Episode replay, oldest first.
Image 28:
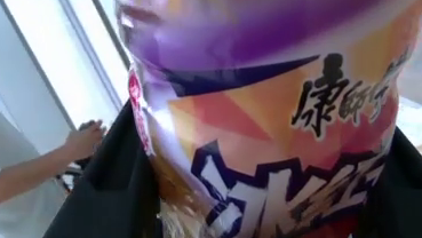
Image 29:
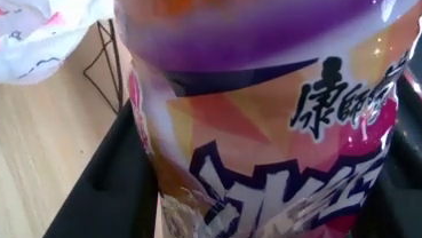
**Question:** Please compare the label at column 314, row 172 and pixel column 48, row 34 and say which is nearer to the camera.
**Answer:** the label at column 314, row 172

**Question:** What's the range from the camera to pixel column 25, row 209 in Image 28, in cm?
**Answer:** The camera is 108.7 centimeters from pixel column 25, row 209 in Image 28.

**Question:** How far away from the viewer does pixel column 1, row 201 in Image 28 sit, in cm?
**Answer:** 103.0 centimeters from the camera.

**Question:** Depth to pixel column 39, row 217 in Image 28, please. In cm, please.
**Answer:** Maybe 111.0 centimeters.

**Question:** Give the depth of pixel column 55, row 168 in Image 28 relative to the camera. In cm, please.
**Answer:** 109.5 centimeters from the camera.

